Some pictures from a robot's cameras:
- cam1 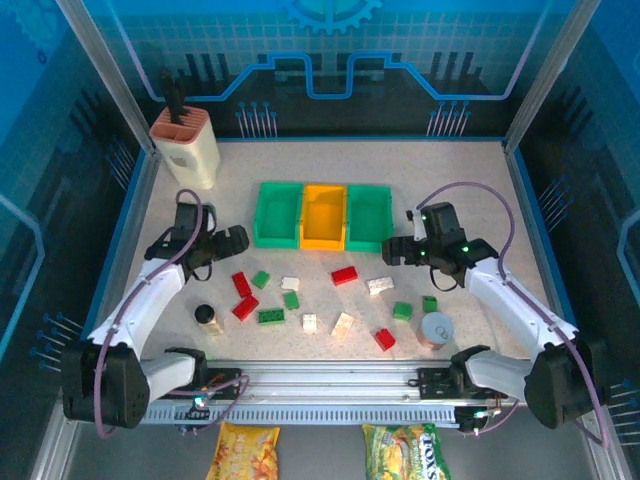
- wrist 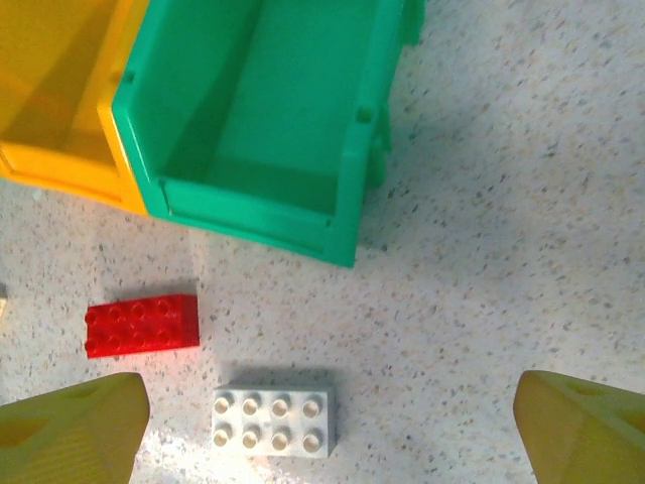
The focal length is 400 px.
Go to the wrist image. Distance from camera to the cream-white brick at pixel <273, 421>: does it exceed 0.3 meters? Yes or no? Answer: No.
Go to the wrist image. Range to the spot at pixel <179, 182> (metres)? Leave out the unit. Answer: 0.205
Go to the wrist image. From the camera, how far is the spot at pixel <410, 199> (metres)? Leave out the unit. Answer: 0.224
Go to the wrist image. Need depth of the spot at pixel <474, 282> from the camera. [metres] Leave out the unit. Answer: 0.209
